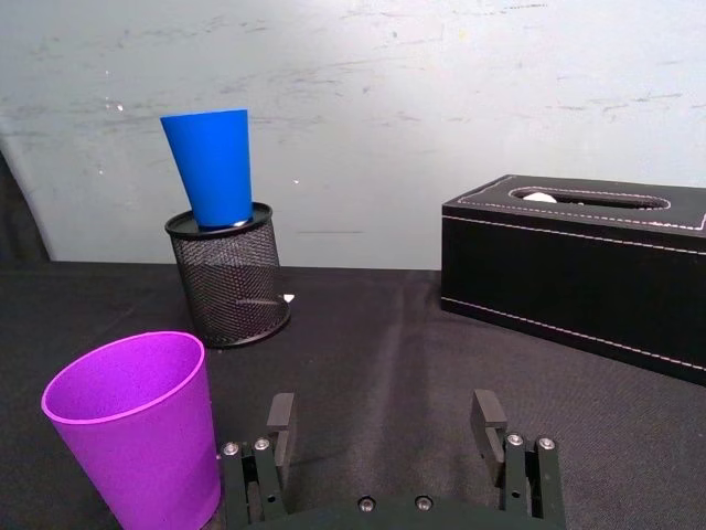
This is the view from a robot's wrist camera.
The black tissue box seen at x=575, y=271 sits 29.8 cm from the camera.
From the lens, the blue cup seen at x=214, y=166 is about 31.2 cm away.
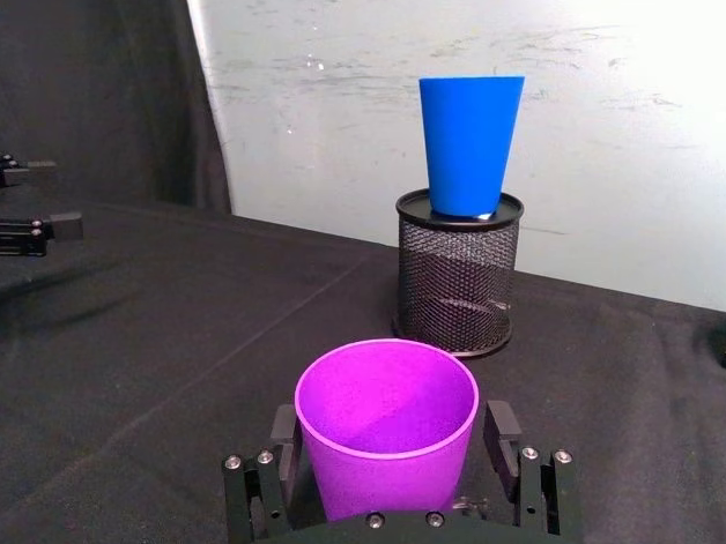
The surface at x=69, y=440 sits 25.2 cm from the camera.
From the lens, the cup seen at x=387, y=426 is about 17.4 cm away.
